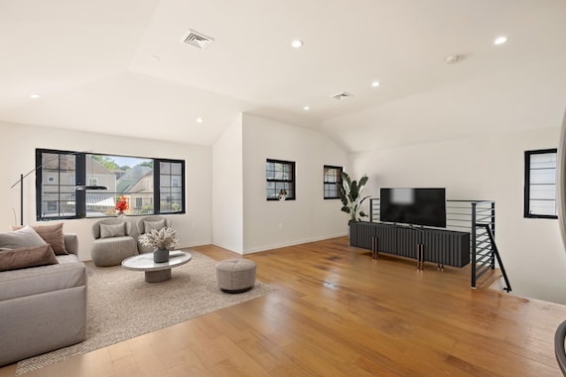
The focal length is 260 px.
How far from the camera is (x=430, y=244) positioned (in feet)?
15.4

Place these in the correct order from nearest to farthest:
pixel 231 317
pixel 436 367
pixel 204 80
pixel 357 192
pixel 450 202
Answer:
pixel 436 367, pixel 231 317, pixel 204 80, pixel 450 202, pixel 357 192

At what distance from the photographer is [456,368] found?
2.07 meters

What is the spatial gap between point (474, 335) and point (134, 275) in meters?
4.54

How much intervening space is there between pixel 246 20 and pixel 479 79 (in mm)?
3792

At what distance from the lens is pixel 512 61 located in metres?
3.66

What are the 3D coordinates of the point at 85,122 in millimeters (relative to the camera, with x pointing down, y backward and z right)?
(-1226, -4832, -3663)

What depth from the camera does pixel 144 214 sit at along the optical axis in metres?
5.89

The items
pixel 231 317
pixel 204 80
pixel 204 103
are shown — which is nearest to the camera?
pixel 231 317

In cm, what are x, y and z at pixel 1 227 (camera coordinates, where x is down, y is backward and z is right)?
(65, -430, -471)

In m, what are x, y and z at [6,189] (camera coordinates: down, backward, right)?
(0.02, -4.36, -4.68)

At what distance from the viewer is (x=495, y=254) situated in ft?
14.1

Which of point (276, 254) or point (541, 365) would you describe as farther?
point (276, 254)

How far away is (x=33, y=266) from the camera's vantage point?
7.57 ft

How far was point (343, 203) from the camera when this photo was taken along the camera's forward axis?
7362 millimetres

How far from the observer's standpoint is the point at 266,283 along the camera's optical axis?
392 centimetres

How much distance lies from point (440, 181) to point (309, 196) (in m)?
3.05

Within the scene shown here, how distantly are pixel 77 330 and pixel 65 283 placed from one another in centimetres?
45

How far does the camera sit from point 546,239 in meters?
4.79

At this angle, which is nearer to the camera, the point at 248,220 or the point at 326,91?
the point at 326,91

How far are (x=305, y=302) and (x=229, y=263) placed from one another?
3.79 ft

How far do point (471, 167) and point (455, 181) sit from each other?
408mm

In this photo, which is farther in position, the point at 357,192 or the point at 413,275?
the point at 357,192
